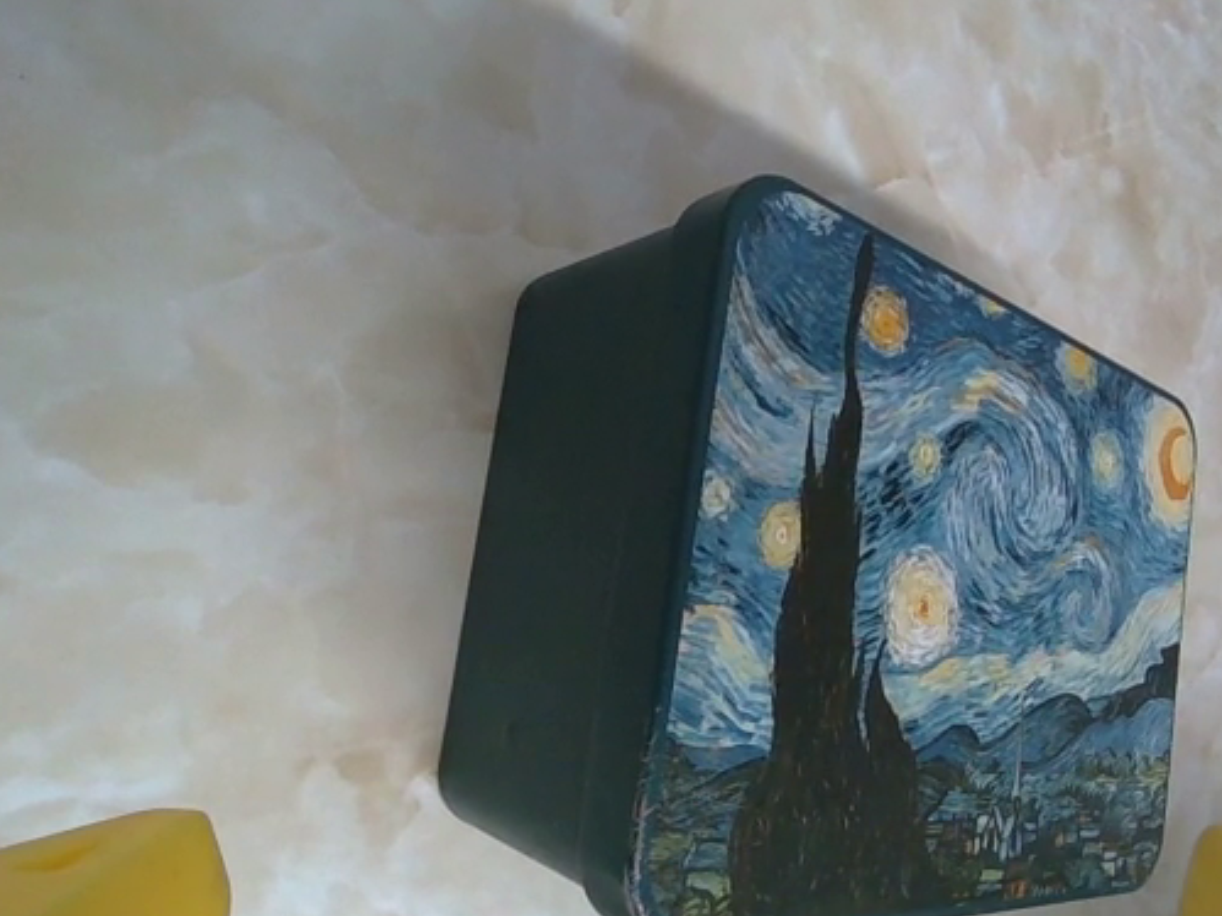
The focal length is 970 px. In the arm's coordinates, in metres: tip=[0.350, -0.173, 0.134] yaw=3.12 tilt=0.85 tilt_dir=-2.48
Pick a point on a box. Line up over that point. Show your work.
Box: at (909, 584)
Spot straight below the gripper: (289, 711)
Offset right in the picture ≈ 0.088 m
Offset up in the picture ≈ 0.025 m
Picture right, in the arm's axes = (cos(yaw), sin(yaw)) = (cos(3.12), sin(3.12)) = (-1.000, 0.022)
Picture up, in the arm's axes = (-sin(yaw), cos(yaw)) = (-0.022, -1.000)
Move = offset right × picture right + offset up × picture up = 0.088 × (-1.000, 0.022) + 0.025 × (-0.022, -1.000) = (-0.089, -0.023) m
Target = tip + move = (0.350, -0.173) + (-0.089, -0.023) = (0.261, -0.196) m
Distance to move = √((-0.089)² + (-0.023)²) = 0.092 m
Lined up already (within 0.02 m)? 0.092 ≥ 0.02, so no
